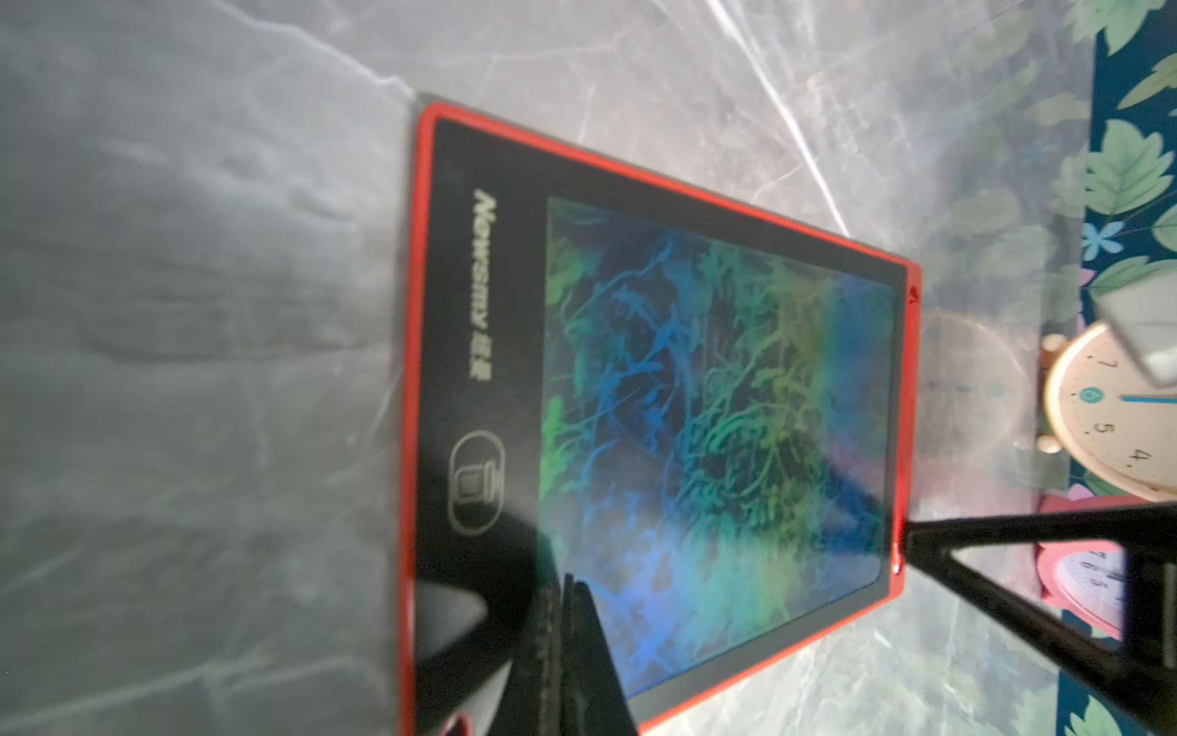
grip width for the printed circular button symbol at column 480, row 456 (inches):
0.5
